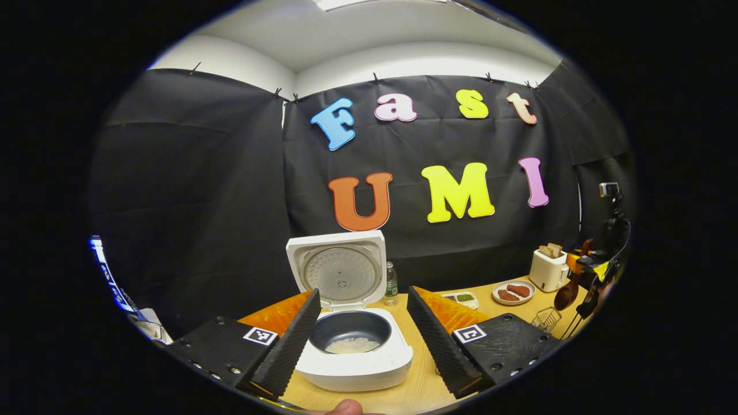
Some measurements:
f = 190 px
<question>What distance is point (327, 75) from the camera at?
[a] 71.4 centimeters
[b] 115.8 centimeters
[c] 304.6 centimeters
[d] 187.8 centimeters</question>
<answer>[b]</answer>
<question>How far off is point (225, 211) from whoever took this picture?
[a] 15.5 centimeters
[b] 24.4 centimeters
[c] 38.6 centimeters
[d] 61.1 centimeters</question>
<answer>[d]</answer>
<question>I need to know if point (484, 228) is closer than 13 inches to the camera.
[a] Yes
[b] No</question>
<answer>[b]</answer>
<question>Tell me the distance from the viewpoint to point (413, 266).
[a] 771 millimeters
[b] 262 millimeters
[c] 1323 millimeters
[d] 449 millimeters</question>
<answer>[a]</answer>
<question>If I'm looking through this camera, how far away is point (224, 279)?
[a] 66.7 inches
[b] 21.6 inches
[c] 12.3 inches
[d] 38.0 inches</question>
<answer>[b]</answer>
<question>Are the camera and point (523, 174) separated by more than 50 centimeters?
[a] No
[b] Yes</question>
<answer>[b]</answer>
